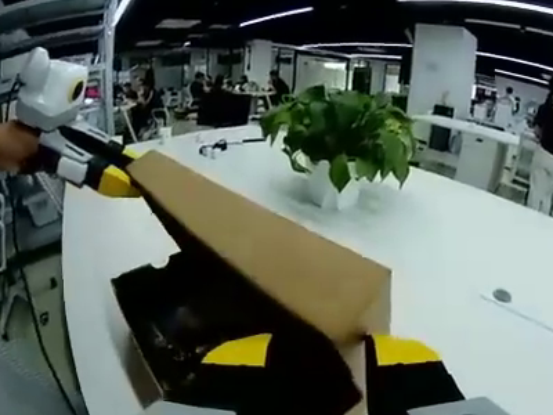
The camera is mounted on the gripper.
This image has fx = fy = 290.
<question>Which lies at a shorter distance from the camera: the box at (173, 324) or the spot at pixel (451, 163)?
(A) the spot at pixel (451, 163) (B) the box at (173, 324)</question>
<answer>(B)</answer>
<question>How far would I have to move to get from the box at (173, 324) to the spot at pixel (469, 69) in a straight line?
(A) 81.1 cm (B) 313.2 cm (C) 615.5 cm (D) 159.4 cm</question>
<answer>(C)</answer>
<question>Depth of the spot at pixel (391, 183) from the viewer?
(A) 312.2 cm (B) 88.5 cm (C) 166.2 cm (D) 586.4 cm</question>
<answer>(B)</answer>
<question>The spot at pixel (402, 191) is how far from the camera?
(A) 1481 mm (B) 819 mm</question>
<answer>(B)</answer>
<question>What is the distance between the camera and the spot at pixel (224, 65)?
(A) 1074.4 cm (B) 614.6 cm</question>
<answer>(B)</answer>
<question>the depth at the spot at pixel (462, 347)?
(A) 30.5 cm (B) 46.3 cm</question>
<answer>(A)</answer>
